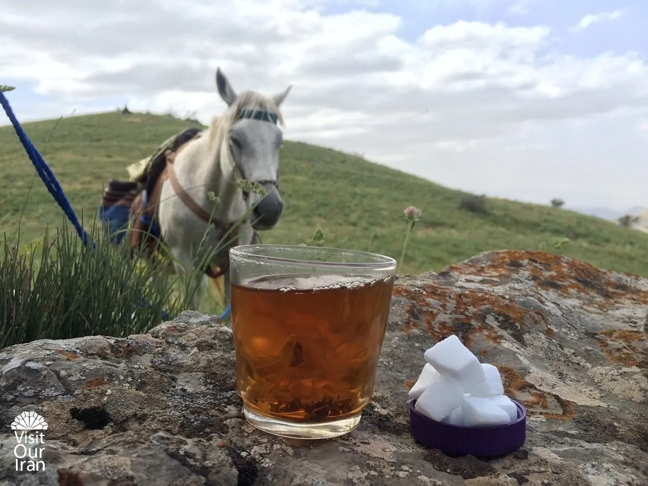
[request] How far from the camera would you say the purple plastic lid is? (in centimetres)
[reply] About 31.9 centimetres.
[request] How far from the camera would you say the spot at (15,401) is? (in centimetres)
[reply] About 31.3 centimetres.
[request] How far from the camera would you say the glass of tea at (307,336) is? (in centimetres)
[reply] About 31.1 centimetres.
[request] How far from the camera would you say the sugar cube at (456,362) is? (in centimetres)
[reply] About 32.4 centimetres.
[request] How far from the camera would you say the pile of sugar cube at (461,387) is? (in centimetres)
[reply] About 33.0 centimetres.
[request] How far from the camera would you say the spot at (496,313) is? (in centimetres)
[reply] About 49.2 centimetres.
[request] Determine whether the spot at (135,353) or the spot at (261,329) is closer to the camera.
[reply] The spot at (261,329).
